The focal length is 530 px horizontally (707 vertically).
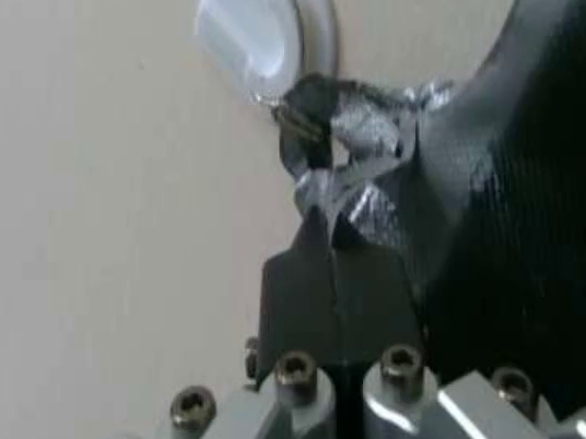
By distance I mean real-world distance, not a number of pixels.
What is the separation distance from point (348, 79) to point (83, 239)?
199mm

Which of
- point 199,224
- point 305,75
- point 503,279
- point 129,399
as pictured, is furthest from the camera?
point 129,399

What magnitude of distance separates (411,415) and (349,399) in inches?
0.57

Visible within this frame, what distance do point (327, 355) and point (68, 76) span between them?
207mm

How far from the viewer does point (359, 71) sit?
147mm

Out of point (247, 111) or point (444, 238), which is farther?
point (247, 111)

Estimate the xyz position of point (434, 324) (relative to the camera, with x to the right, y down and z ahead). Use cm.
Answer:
(3.2, 1.8, 12.2)

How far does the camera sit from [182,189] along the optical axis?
0.219 m

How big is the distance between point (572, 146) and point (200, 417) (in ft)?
0.252

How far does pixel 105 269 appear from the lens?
0.935ft

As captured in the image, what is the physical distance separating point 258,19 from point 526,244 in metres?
0.092

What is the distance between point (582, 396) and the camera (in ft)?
0.350

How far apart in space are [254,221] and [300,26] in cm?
6.4

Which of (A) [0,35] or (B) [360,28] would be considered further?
(A) [0,35]

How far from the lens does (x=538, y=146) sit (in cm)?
10.2

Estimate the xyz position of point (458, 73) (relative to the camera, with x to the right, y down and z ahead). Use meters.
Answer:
(0.040, -0.027, 0.129)

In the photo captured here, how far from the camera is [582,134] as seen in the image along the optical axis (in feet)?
0.319

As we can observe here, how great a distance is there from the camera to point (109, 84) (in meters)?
0.233

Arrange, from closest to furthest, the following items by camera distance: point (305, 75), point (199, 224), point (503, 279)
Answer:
1. point (503, 279)
2. point (305, 75)
3. point (199, 224)

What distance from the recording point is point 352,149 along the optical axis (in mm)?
133

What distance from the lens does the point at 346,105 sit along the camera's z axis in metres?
0.133

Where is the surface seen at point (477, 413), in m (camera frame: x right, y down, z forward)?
(0.027, 0.021, 0.079)

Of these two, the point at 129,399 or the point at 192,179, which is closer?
the point at 192,179
